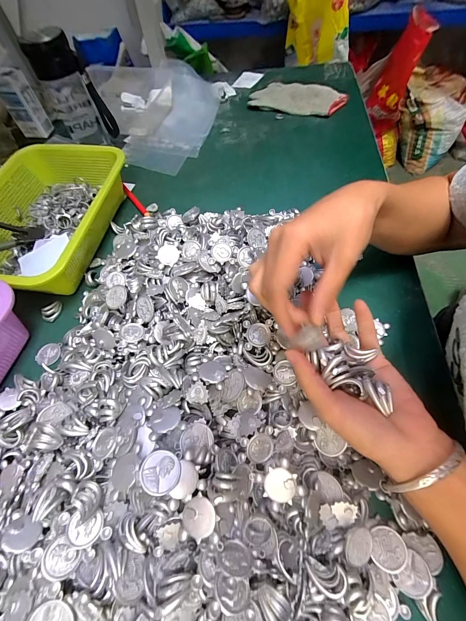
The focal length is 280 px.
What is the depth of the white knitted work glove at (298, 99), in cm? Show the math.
Endpoints: (249, 96), (347, 102)
Physical span ≈ 20.9 cm
Span in pixels = √((347 − 249)² + (102 − 96)²) = 98 px
Depth = focal length × physical span / span in pixels = 280 × 20.9 / 98 = 59.7 cm
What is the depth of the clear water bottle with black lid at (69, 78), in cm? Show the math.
Endpoints: (34, 31), (101, 144)
Physical span ≈ 23.4 cm
Span in pixels = √((101 − 34)² + (144 − 31)²) = 131 px
Depth = focal length × physical span / span in pixels = 280 × 23.4 / 131 = 50.0 cm
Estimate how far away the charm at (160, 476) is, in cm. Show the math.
Endpoints: (160, 450), (160, 496)
Physical span ≈ 3.5 cm
Span in pixels = 496 − 450 = 46 px
Depth = focal length × physical span / span in pixels = 280 × 3.5 / 46 = 21.3 cm
